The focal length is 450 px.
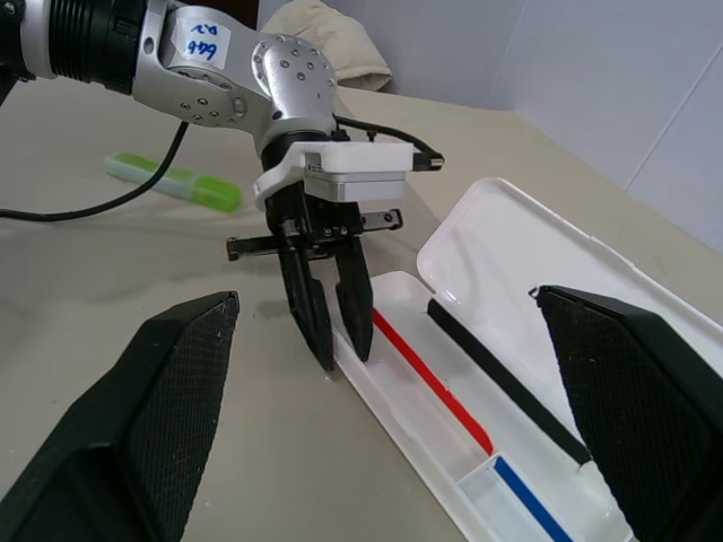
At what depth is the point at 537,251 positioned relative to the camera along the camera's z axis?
284 millimetres

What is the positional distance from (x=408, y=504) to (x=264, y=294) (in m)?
0.158

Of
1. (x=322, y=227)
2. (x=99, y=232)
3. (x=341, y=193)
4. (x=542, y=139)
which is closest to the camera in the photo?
(x=341, y=193)

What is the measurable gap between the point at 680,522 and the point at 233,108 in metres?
0.263

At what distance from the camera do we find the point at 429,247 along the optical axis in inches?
13.69

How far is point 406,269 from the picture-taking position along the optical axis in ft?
1.195

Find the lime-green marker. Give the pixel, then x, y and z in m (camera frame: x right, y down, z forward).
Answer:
(175,182), at (-0.149, -0.073, 0.368)

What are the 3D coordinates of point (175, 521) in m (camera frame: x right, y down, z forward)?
(-0.028, 0.039, 0.068)

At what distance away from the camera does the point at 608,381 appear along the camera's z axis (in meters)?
0.076

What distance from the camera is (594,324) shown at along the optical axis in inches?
3.18

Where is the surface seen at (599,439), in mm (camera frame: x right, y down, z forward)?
(43, 30, 78)

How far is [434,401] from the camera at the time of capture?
0.261 metres

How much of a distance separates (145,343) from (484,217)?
0.286 metres

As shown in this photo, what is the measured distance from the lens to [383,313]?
0.315m

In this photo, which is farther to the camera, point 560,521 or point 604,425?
point 560,521

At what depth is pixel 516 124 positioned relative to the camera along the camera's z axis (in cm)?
79.3

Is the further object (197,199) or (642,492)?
(197,199)

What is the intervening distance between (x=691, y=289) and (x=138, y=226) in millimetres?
539
